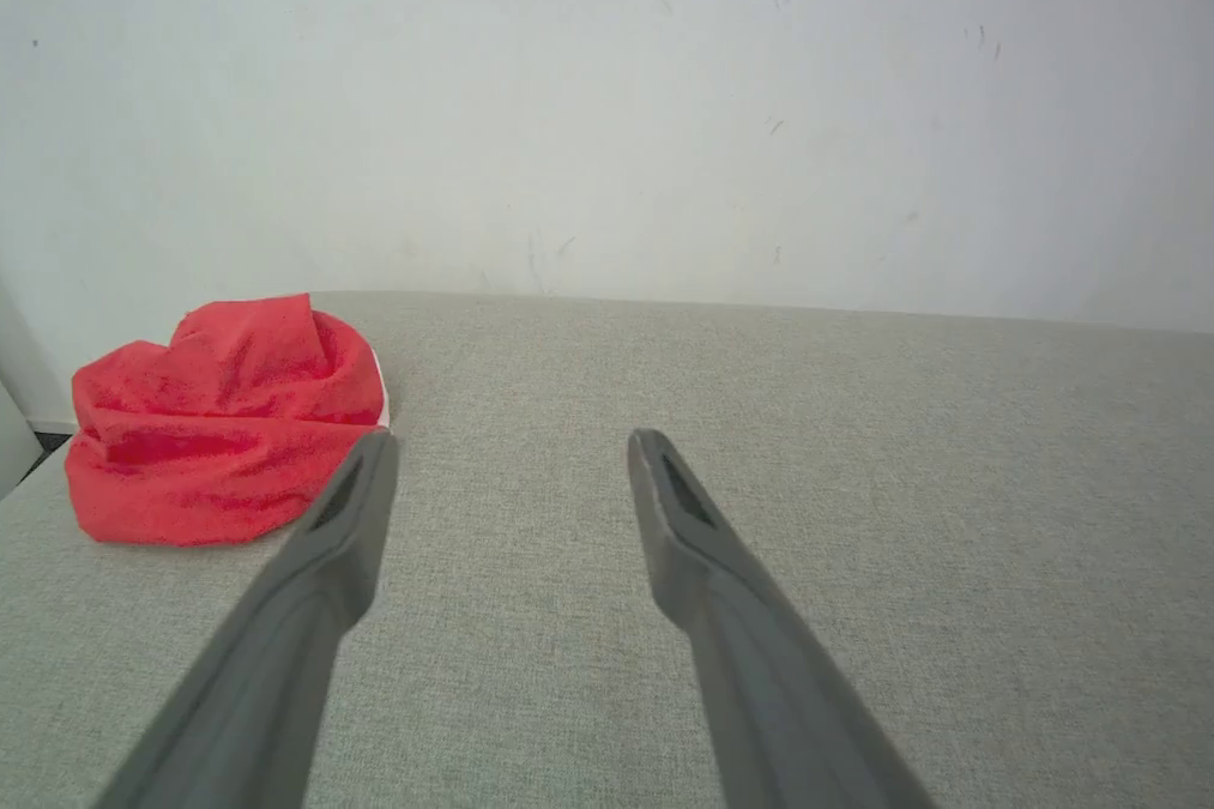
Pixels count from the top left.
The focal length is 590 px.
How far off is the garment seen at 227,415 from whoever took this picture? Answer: Roughly 29.5 centimeters
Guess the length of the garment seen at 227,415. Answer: Roughly 17.4 centimeters
